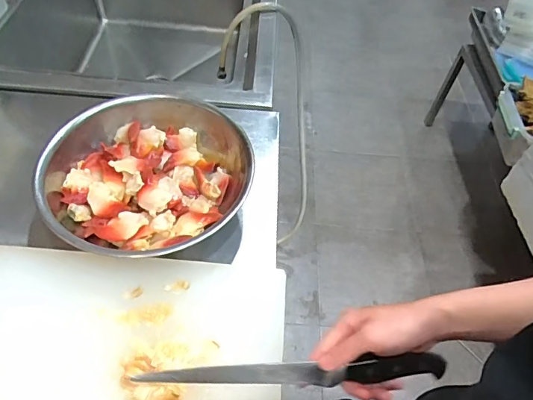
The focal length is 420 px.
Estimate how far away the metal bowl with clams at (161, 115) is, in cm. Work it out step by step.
Edge pixels: (33, 175), (253, 175)
Actual span ≈ 31.7 cm
Apparent span = 253 - 33 = 220 px
Depth = focal length × actual span / apparent span = 420 × 31.7 / 220 = 60.5 cm
